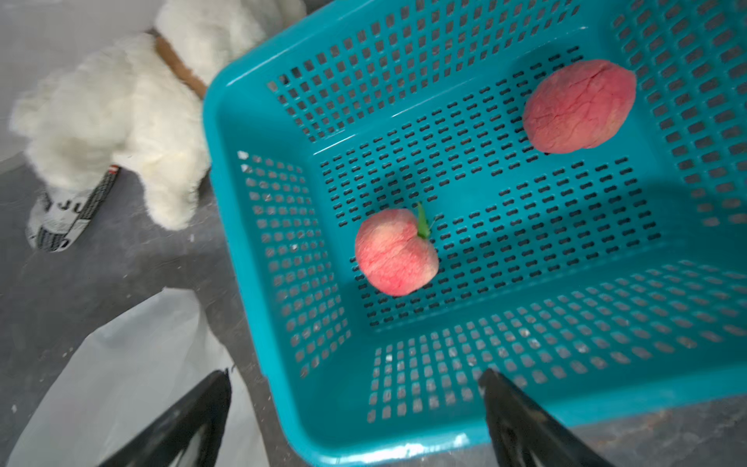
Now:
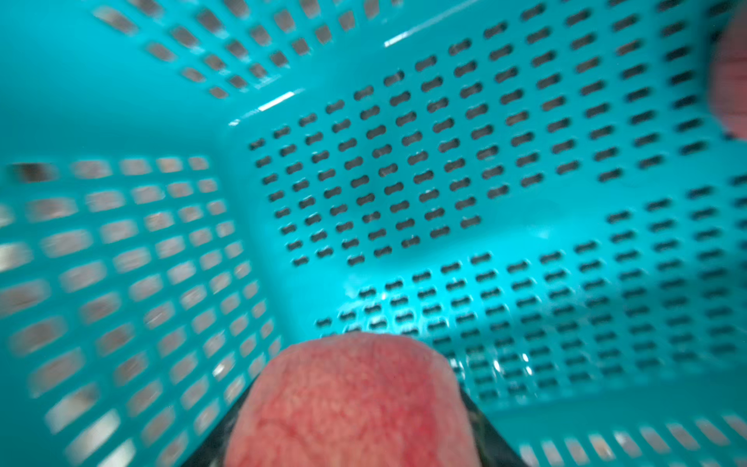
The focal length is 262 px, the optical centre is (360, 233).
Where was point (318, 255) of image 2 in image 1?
[352, 219]
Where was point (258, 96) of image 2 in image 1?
[328, 141]
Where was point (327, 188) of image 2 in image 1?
[359, 184]
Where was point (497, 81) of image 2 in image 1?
[439, 132]
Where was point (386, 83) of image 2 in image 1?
[388, 134]
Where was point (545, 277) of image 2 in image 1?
[473, 226]
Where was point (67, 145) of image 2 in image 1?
[263, 152]
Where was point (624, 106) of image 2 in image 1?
[497, 141]
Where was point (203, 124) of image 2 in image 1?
[302, 153]
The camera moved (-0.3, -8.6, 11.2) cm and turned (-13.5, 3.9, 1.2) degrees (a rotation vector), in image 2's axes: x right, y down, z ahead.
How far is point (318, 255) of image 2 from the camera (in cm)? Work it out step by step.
Same point in image 1: (352, 219)
Lens distortion: small
Without the rotation = (352, 219) rotated by (13.5, -3.9, -1.2) degrees = (332, 155)
Shift in y = 155 - 255 = -100 px
Pixels from centre = 155 - 233 = -78 px
Depth = (focal length × move down - pixels from centre × move ahead) / shift = (262 × (-8.6) - (-78) × 11.2) / (-100) = (-2253.2 - (-873.6)) / (-100) = -1379.6 / (-100) = 13.8 cm
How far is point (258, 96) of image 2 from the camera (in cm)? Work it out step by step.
Same point in image 1: (328, 141)
Lens distortion: small, but non-square pixels can throw off triangulation
Depth ≈ 12.5 cm
